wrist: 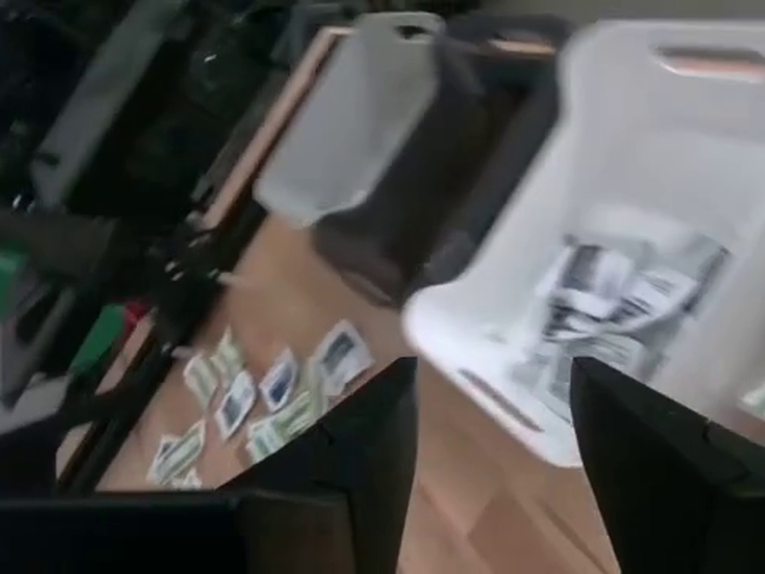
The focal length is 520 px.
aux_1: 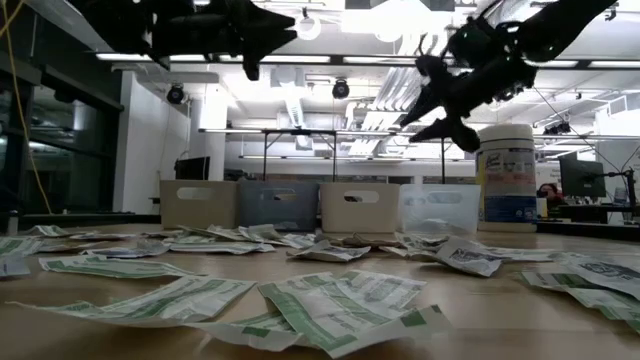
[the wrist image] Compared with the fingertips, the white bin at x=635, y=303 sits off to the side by 8.2 cm right.
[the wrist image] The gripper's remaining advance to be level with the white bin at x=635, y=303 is 15.0 cm.
